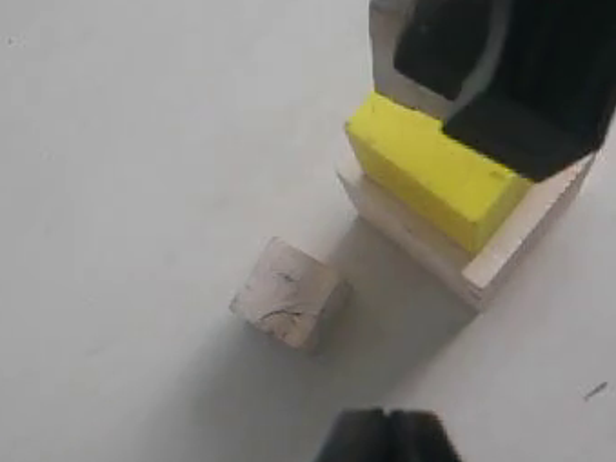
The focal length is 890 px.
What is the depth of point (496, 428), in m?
0.424
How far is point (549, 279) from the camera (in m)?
0.436
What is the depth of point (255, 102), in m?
0.468
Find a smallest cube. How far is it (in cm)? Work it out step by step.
Pixel: (293, 293)
Opposite edges: (253, 273), (331, 319)
Span in pixels = sqrt((331 - 253)**2 + (319 - 273)**2) = 91 px
Actual span ~ 4.2 cm
Distance = focal length * actual span / span in pixels = 890 * 4.2 / 91 = 41.1 cm
